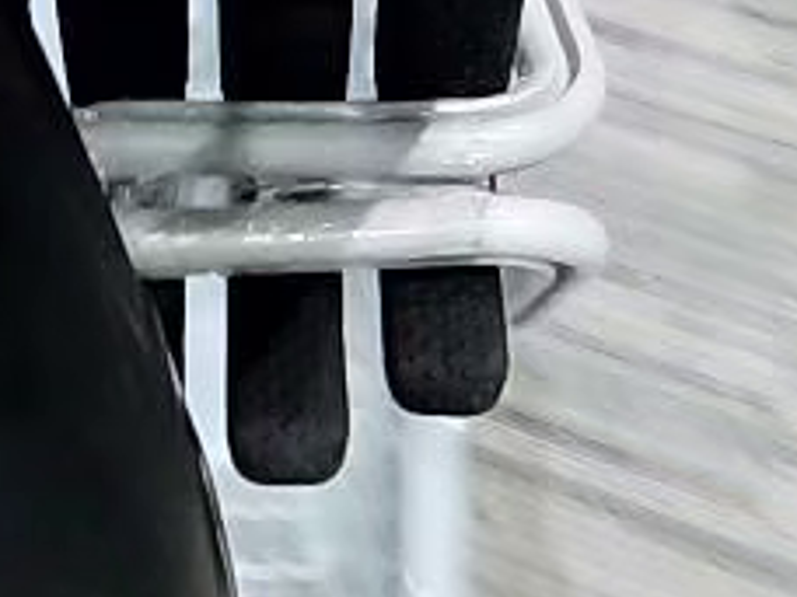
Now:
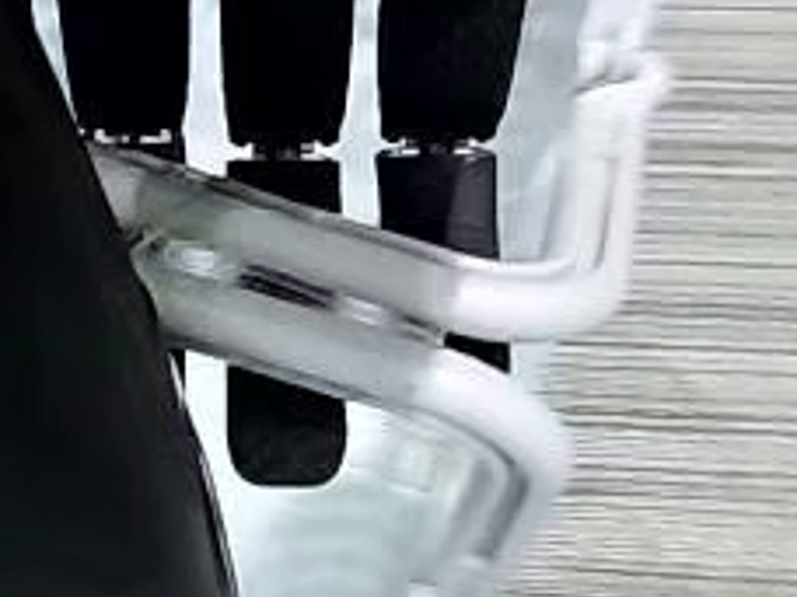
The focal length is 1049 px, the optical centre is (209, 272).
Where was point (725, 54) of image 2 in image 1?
out of view
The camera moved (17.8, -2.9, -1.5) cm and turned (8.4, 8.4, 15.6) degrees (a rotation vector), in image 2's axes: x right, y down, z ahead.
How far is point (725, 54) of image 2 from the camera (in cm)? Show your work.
Same point in image 1: out of view, so can't triangulate
Estimated depth ~ 83.1 cm
